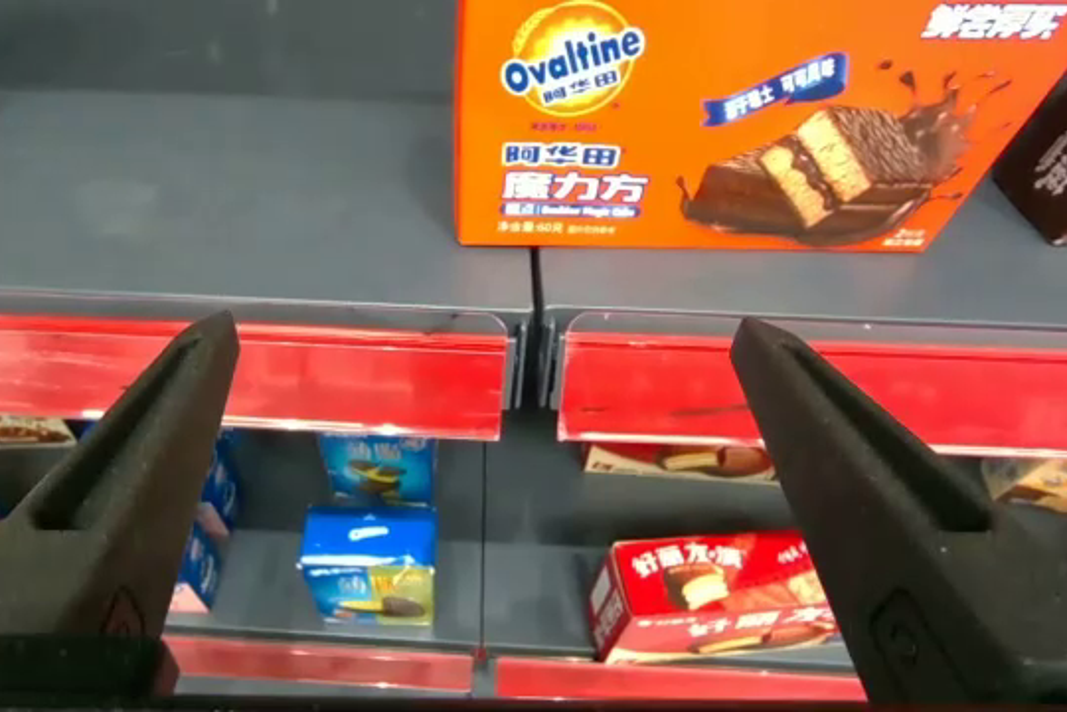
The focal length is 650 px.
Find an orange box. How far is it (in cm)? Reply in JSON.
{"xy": [743, 119], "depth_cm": 20.5}
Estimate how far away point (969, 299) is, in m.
0.229
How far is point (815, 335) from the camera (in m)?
0.222
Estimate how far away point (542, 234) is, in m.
0.243
